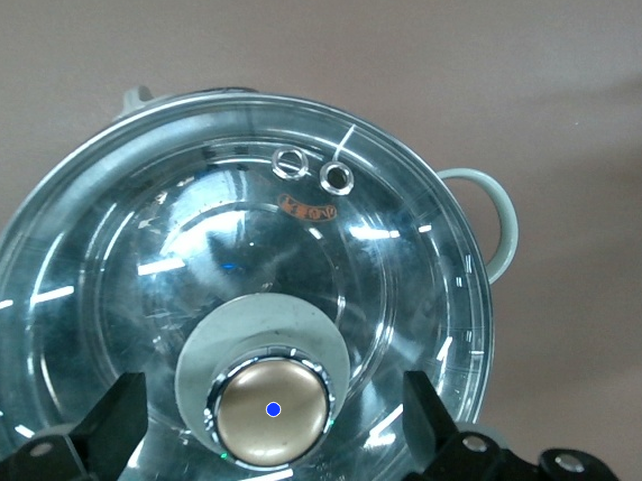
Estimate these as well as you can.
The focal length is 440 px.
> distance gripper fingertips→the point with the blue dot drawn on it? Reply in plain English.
Around 1.2cm, I'd say.
